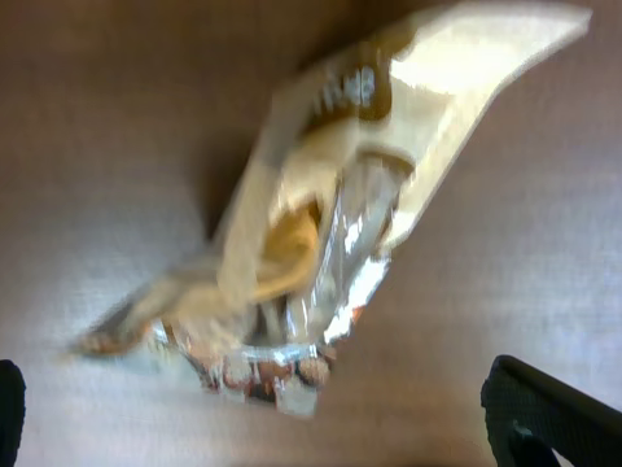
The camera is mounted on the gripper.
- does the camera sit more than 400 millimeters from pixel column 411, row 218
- Nope
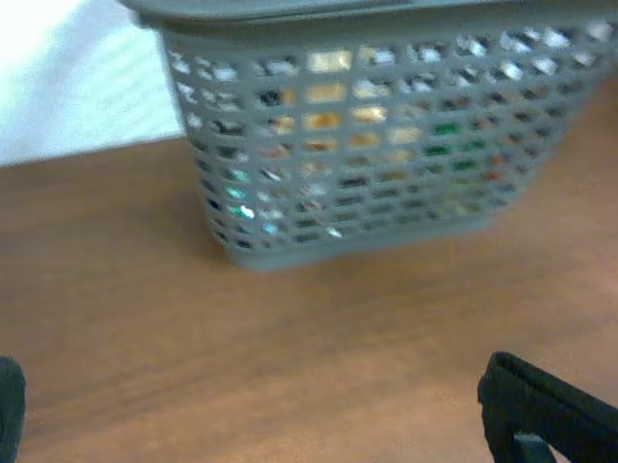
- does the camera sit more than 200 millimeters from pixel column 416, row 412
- Yep
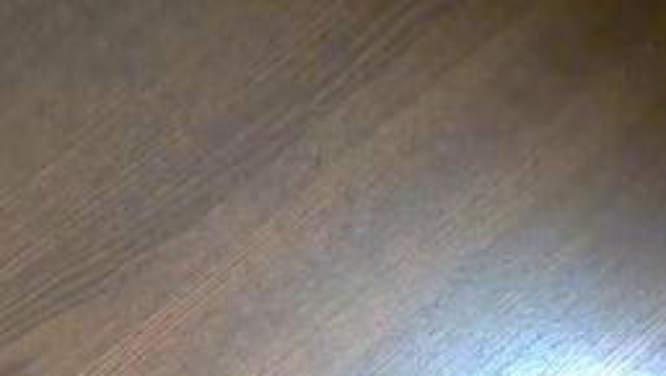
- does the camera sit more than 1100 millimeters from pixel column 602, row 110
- Nope
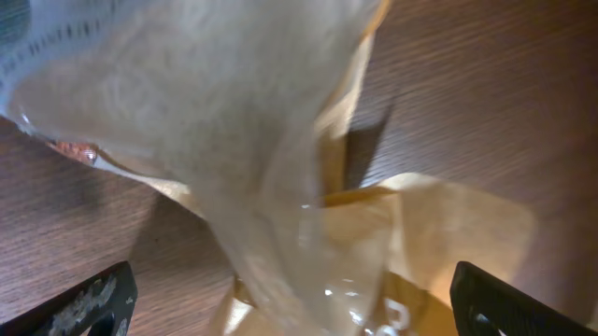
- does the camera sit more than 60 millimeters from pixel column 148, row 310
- Yep
